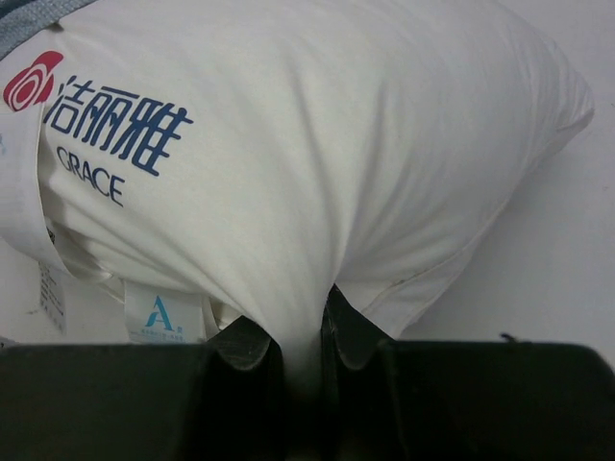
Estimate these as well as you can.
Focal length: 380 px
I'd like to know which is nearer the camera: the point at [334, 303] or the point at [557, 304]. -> point at [334, 303]
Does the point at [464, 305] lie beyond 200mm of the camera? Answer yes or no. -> yes
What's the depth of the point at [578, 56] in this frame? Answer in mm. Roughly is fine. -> 440
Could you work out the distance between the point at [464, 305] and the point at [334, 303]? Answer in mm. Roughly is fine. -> 317
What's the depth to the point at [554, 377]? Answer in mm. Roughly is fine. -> 32
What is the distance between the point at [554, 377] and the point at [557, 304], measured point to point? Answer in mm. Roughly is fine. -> 412
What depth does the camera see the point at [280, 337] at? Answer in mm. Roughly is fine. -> 87
